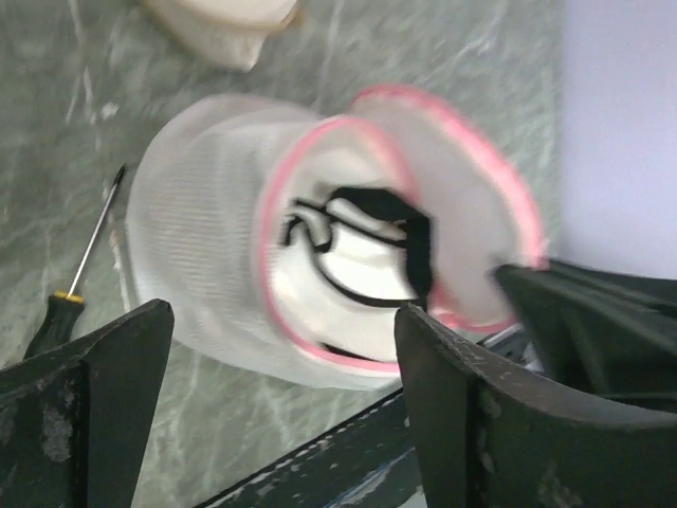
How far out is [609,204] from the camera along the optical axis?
0.67 meters

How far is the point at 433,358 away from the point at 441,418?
0.01m

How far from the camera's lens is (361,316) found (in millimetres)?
240

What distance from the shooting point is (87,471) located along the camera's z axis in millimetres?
86

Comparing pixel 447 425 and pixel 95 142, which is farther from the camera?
pixel 95 142

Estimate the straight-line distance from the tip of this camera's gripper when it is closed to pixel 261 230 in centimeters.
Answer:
3.9

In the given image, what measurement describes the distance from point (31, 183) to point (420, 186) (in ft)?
0.64

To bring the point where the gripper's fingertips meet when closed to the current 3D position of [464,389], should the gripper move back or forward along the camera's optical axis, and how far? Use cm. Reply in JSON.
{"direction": "back", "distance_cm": 6.0}

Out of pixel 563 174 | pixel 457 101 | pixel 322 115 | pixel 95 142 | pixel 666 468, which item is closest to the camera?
pixel 666 468

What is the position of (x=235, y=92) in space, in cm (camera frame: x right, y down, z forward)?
(-6.7, -10.4, 29.0)

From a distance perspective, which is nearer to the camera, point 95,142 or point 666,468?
point 666,468

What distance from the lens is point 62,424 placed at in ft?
0.25

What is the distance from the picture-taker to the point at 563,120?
2.116 ft

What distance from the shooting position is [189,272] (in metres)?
0.20

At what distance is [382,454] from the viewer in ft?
1.39

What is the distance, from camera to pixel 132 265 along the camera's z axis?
0.816 ft

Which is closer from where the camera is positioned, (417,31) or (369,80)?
(369,80)

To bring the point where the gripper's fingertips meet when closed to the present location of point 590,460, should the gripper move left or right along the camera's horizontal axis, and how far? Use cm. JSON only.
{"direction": "right", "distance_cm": 4.7}

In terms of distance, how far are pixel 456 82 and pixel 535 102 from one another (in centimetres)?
17.8

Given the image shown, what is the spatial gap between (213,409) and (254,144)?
0.628 feet

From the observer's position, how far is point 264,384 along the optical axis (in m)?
0.33

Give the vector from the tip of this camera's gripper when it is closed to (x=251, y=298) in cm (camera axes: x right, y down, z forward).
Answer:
(-1.7, 0.0, 3.5)

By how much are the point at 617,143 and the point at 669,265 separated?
0.17 m

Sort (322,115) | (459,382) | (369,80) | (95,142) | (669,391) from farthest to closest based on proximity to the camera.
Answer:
(369,80), (322,115), (95,142), (669,391), (459,382)

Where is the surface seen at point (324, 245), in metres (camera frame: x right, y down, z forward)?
(-0.009, -0.005, 0.253)

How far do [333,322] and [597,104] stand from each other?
60.2 centimetres

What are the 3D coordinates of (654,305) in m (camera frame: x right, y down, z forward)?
(0.140, 0.023, 0.214)
